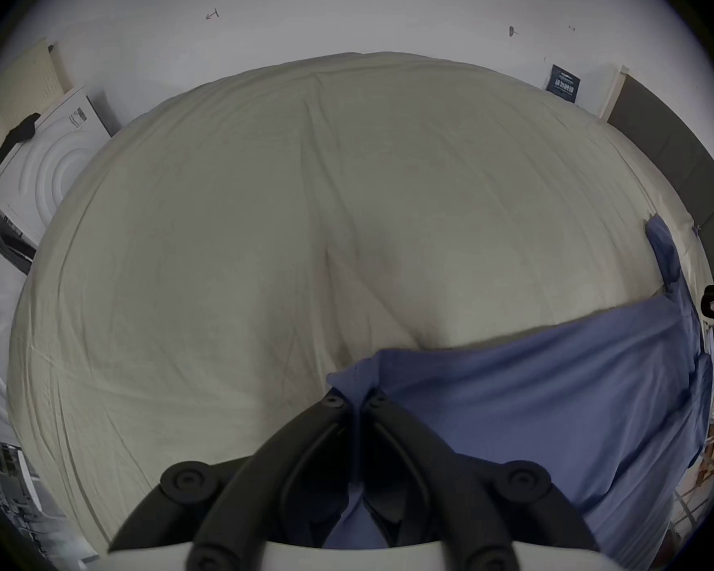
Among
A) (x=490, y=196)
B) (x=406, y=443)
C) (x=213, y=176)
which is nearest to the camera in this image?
(x=406, y=443)

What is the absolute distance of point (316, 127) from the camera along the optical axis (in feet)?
0.67

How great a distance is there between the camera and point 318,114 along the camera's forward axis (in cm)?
22.1

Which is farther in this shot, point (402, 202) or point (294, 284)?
point (402, 202)

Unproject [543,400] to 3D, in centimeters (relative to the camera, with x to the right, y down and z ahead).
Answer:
(13.3, 8.2, 11.8)

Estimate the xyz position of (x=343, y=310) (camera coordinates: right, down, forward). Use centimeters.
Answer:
(-0.7, 1.3, 12.2)

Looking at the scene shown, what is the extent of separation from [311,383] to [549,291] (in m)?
0.16

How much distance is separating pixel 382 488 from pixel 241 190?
0.703 ft

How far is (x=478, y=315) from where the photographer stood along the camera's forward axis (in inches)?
4.64

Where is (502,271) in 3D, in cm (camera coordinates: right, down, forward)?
(9.1, -0.8, 12.9)

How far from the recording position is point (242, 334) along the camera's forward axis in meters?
0.12

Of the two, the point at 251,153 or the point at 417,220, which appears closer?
the point at 417,220

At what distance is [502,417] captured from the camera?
0.12 m

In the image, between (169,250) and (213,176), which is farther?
(213,176)

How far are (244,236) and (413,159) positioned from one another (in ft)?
0.48

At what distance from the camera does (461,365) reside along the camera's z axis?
0.401 feet

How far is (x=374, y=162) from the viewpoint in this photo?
0.17m

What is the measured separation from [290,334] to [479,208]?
15.3cm

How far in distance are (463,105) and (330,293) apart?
1.057 ft

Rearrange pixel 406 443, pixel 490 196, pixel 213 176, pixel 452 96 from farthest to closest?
pixel 452 96 > pixel 213 176 > pixel 490 196 > pixel 406 443

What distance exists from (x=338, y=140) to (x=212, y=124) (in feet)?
0.74

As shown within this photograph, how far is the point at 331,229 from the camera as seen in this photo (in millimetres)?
145

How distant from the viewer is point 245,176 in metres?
0.18
